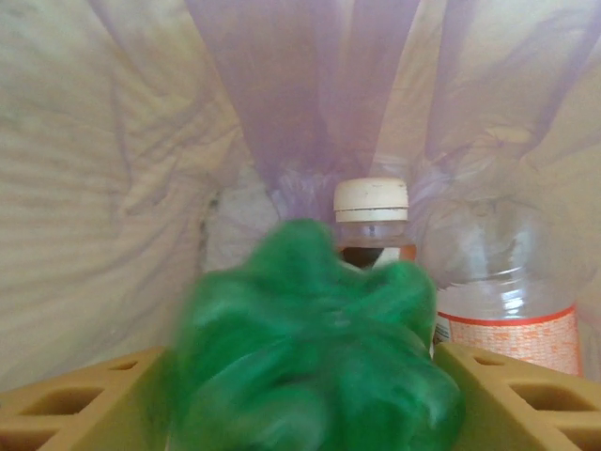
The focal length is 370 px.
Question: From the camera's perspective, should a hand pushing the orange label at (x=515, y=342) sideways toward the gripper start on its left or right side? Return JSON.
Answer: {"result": "right"}

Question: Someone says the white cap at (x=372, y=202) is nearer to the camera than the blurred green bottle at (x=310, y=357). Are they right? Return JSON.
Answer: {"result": "no"}

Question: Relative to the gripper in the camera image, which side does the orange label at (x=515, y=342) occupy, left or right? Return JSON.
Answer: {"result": "right"}

